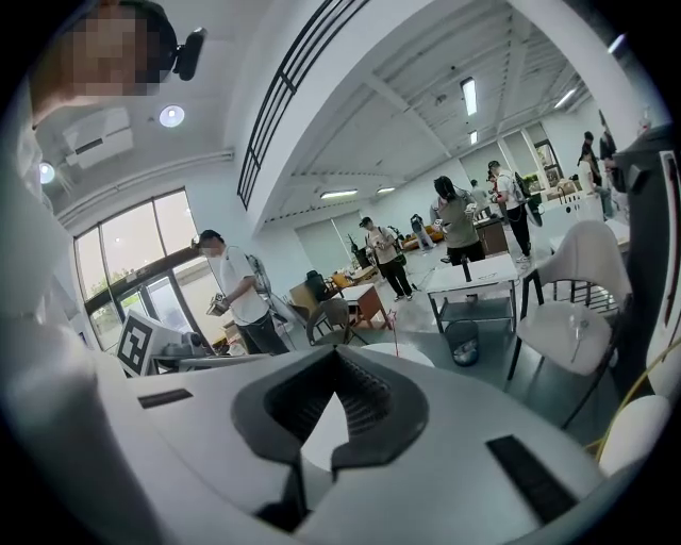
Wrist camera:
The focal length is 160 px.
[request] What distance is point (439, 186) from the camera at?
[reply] It's roughly 53.7 in from the lens.
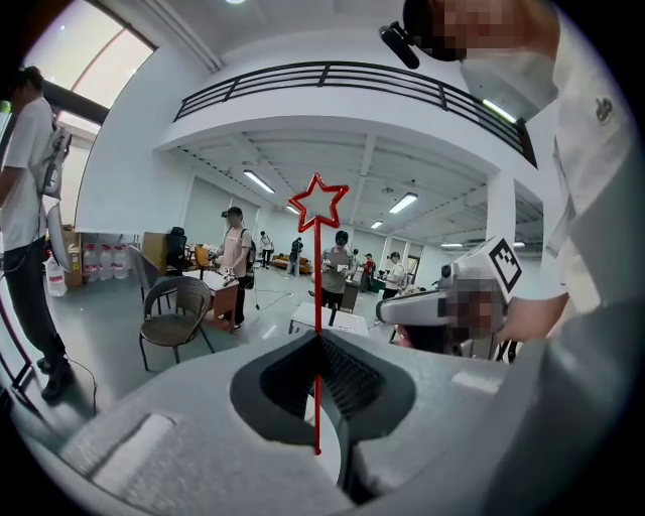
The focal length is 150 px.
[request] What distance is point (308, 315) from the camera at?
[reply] It's roughly 53.2 in from the lens.
